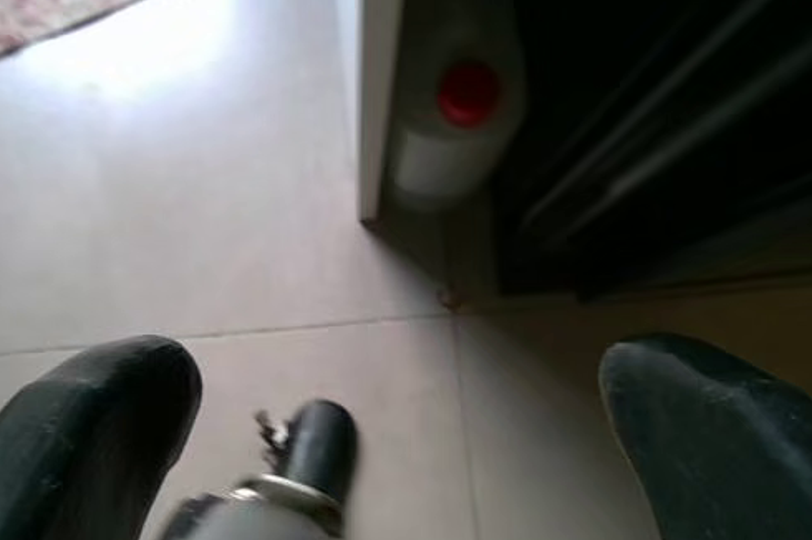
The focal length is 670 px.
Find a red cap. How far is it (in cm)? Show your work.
Location: (459, 120)
Edges: (444, 116), (491, 69)
Apparent span = √((491 − 444)² + (116 − 69)²) = 66 px
Real span ≈ 4.6 cm
Depth = focal length × real span ÷ apparent span = 670 × 4.6 ÷ 66 = 46.7 cm
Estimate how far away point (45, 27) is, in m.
0.741
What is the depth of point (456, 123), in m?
0.477
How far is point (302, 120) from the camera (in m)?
0.713
